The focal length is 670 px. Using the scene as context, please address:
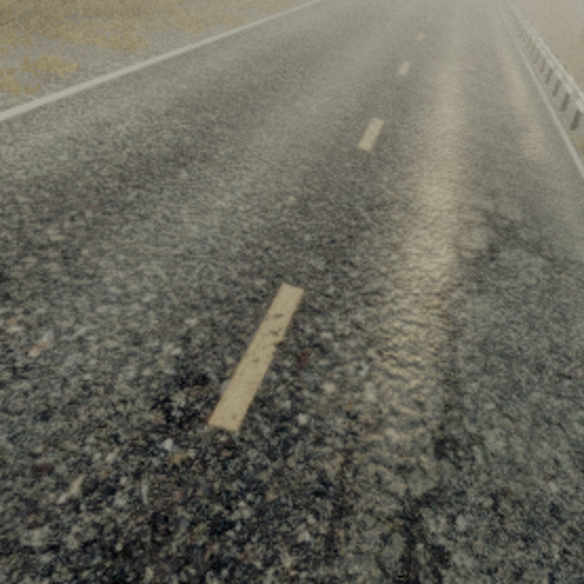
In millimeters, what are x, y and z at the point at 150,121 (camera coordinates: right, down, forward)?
(-1582, -2035, 8460)

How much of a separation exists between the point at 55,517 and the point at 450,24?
2520 cm

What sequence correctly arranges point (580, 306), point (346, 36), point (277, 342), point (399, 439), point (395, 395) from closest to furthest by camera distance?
1. point (399, 439)
2. point (395, 395)
3. point (277, 342)
4. point (580, 306)
5. point (346, 36)

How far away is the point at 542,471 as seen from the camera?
4.11 m

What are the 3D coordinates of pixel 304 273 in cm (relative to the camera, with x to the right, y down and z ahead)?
(14, -17, 576)

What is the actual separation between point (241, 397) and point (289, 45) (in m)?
11.6

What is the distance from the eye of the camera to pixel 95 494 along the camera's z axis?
11.5 feet

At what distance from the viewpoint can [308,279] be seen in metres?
5.67

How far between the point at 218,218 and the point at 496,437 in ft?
10.8

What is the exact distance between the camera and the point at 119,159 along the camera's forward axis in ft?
23.8

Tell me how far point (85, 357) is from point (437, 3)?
31404mm

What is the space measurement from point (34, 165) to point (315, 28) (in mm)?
11879

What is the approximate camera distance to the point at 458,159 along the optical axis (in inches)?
379

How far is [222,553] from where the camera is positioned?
10.8ft

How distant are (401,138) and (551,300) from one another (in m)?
4.44

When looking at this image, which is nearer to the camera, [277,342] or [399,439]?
[399,439]

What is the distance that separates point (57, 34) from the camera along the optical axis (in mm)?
11718

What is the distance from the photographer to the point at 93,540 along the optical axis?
10.8 ft

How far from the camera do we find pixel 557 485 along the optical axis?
4.02 meters

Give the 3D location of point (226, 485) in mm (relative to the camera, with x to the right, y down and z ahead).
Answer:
(-302, 994, 3647)

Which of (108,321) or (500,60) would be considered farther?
(500,60)

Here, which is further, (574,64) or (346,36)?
(574,64)

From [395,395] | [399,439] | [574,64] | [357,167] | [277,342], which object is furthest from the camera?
[574,64]
